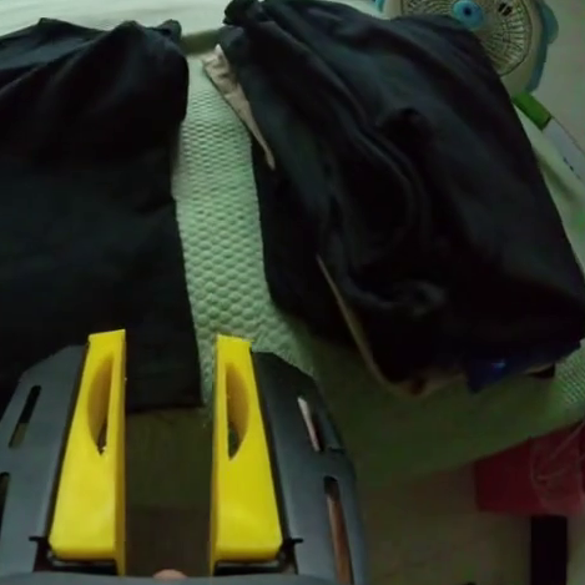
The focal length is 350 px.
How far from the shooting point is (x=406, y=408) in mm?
217

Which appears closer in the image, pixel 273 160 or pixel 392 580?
pixel 273 160

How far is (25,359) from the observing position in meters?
0.14

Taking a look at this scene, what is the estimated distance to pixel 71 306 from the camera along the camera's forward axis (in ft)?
0.51

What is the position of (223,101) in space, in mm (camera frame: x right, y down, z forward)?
(-51, -175, 295)

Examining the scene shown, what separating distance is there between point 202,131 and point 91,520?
27.8 cm

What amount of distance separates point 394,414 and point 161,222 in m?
0.19

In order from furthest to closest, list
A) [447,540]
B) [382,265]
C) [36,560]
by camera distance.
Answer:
[447,540], [382,265], [36,560]

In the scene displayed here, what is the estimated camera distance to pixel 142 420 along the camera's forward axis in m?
0.15

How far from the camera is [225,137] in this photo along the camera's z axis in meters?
0.27

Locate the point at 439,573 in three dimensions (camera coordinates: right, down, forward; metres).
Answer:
(0.396, 0.599, 0.628)

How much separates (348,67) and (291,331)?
0.16m

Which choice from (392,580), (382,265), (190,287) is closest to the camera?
(382,265)

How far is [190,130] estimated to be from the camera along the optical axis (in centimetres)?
26.1

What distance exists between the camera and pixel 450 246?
5.36 inches

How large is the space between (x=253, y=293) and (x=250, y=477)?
137 mm

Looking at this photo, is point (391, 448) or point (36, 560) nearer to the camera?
point (36, 560)

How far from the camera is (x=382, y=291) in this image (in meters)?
0.14

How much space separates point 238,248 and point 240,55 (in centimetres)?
17.4

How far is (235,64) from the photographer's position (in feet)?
0.87

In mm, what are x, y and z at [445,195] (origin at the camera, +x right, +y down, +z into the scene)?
(65, -40, 142)

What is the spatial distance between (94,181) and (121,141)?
38 mm

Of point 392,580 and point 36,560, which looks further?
point 392,580
